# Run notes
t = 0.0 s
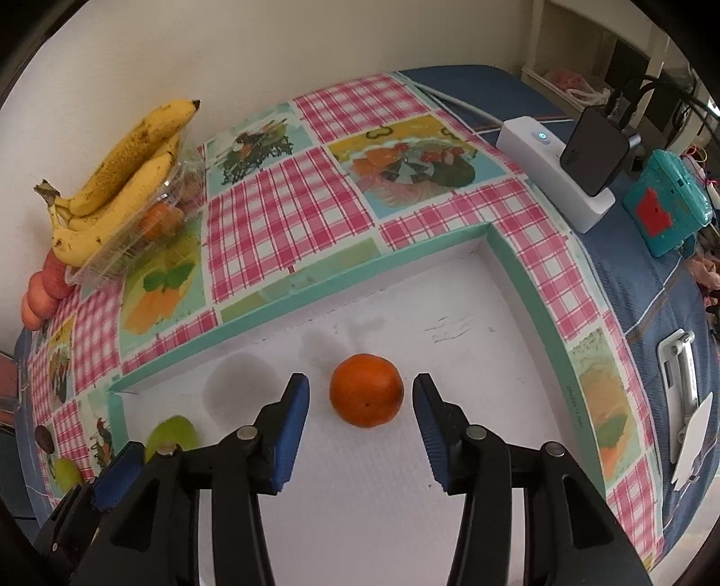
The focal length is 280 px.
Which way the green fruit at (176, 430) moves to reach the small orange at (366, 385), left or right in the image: right.
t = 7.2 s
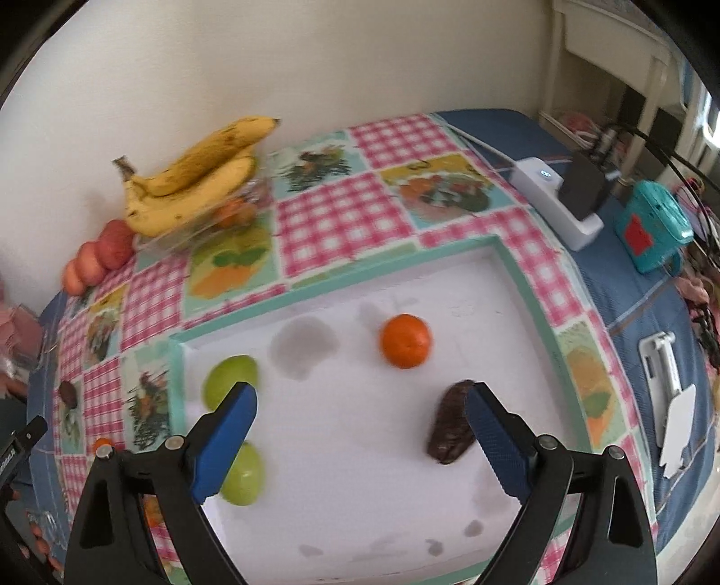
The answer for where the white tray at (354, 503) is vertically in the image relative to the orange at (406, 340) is down.
